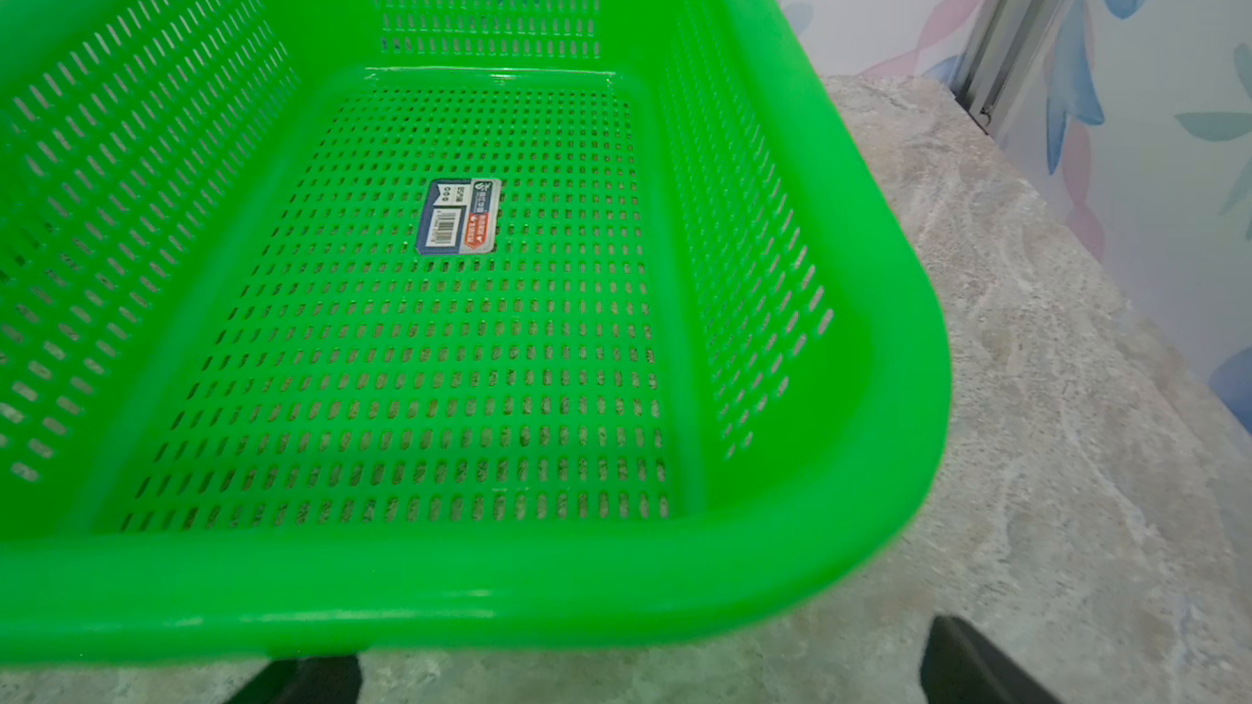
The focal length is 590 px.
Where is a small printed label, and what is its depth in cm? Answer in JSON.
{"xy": [460, 207], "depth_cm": 29.7}
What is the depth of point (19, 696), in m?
0.155
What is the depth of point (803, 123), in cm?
18.8
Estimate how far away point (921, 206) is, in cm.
32.8
